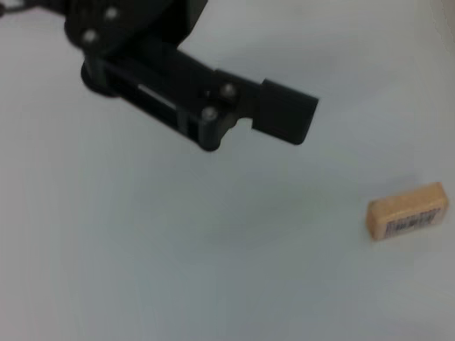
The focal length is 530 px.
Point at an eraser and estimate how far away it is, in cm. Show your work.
Position in the image: (392, 216)
Opposite edges: (367, 223), (447, 200)
Apparent size = sqrt((447 - 367)**2 + (223 - 200)**2) = 83 px
True size ~ 3.5 cm
Depth = focal length * true size / apparent size = 530 * 3.5 / 83 = 22.3 cm
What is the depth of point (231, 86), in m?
0.160
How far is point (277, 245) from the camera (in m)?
0.248
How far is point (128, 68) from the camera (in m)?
0.155
